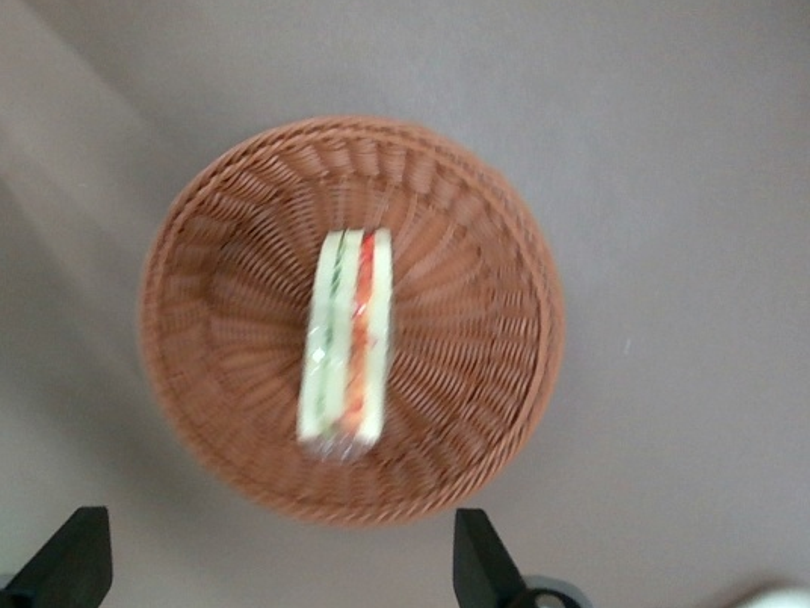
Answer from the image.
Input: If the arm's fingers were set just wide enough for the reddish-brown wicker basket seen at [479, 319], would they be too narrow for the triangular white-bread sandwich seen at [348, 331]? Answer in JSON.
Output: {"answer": "no"}
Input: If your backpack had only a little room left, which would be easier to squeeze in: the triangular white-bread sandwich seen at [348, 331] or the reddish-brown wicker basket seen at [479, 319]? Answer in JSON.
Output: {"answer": "the triangular white-bread sandwich"}
